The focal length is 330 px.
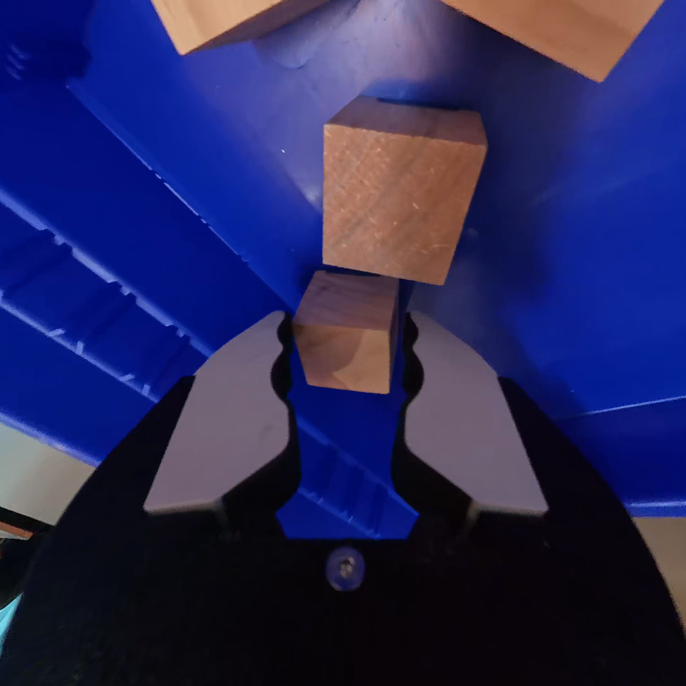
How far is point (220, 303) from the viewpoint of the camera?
14.6 cm

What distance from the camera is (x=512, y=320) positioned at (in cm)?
15.1

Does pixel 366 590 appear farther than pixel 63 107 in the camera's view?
No

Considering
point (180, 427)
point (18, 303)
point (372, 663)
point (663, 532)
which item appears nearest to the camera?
point (372, 663)

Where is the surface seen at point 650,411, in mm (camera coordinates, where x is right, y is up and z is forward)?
(156, -35, 165)

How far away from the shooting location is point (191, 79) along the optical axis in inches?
4.41

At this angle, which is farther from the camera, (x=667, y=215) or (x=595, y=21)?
(x=667, y=215)

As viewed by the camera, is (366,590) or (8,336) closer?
(366,590)

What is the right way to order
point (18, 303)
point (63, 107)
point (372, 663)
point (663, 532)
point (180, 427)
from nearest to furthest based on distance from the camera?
point (372, 663) → point (180, 427) → point (18, 303) → point (63, 107) → point (663, 532)

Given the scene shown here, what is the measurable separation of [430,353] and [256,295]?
0.096 meters

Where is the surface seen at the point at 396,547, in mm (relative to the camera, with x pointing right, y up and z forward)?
(8, -32, 51)

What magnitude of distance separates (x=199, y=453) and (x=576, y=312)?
153 millimetres

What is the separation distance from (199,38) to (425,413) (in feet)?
0.322

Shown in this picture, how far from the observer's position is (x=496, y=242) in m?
0.128

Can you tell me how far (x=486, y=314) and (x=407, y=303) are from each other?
0.036 m

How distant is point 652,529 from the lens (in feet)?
0.860

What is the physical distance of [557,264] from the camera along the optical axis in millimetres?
128

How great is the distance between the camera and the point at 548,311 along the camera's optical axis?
0.144 m

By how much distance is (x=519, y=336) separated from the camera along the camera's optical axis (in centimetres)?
15.7

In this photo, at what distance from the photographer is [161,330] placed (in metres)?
0.126

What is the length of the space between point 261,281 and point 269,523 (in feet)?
0.422

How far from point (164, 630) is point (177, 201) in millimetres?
148

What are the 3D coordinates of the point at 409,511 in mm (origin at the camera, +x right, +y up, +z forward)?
(42, -105, 206)
